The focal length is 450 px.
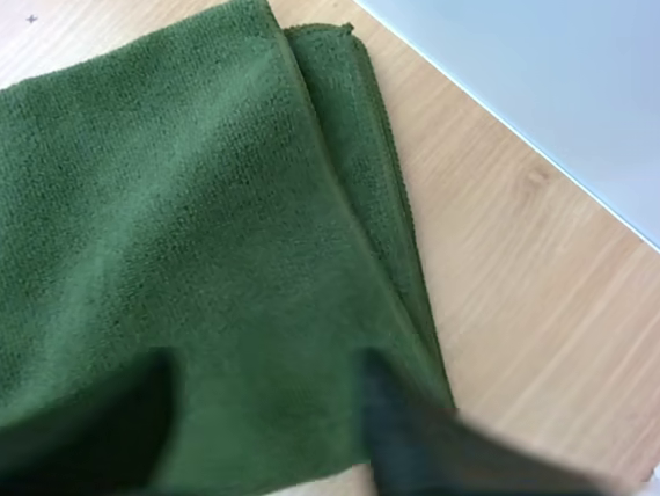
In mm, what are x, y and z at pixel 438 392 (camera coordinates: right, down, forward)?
(42, 56, 175)

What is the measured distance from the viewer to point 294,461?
0.564ft

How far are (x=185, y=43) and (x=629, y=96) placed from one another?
198 mm

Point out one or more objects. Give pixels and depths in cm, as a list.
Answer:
- layered cloth (175, 230): 17.5 cm

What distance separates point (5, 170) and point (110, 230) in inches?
2.21

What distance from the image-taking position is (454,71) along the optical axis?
0.204 meters

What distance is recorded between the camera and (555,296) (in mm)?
184

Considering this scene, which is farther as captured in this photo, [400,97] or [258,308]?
[400,97]

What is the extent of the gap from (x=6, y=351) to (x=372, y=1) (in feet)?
0.729

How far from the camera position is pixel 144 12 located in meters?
0.216

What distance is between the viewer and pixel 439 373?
7.00 inches

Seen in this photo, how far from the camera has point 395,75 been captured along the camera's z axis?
205 mm

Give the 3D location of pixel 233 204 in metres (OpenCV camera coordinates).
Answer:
(-0.039, -0.017, 0.179)

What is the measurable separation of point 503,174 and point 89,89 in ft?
0.606

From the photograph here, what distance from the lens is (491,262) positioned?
18.7 centimetres

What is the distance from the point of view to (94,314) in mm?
173

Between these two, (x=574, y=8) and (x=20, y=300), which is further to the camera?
(x=574, y=8)
